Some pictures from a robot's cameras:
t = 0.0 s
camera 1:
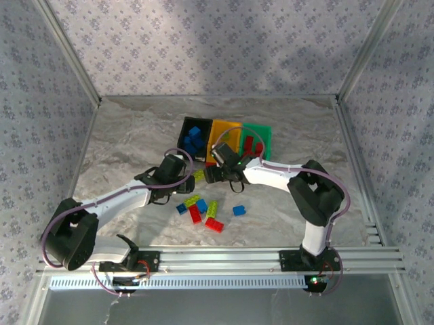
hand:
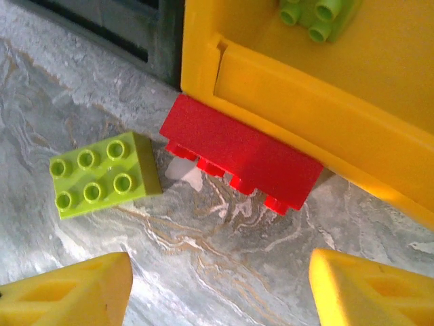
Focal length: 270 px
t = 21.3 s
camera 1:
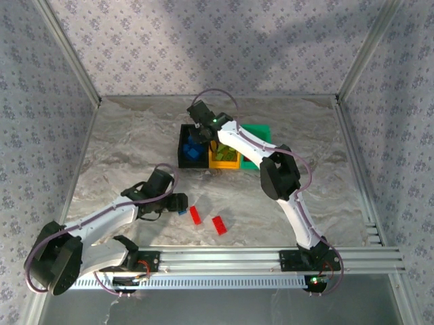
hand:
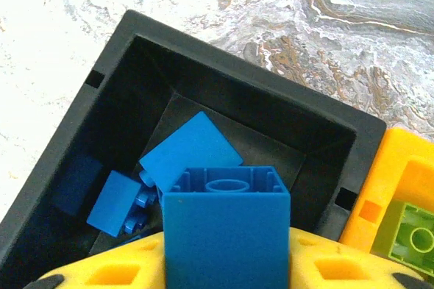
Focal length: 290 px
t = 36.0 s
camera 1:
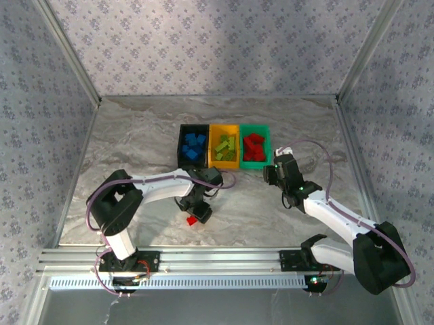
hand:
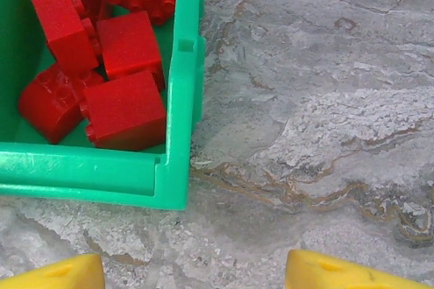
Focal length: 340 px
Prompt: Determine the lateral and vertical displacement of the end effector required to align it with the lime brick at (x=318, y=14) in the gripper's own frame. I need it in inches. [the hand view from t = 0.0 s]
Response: Right 1.6 in; up 3.2 in

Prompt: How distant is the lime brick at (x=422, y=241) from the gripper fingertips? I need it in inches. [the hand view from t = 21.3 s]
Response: Roughly 5.0 in

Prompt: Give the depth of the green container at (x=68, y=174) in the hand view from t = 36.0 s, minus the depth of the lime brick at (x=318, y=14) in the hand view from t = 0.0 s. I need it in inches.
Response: 2.2 in

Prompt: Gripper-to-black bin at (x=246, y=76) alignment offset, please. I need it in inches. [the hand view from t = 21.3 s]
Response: Right 0.3 in; up 1.7 in

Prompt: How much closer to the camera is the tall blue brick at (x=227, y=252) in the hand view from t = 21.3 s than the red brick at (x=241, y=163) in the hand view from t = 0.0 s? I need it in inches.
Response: 1.3 in

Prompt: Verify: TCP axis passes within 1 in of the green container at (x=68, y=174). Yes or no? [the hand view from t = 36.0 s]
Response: No

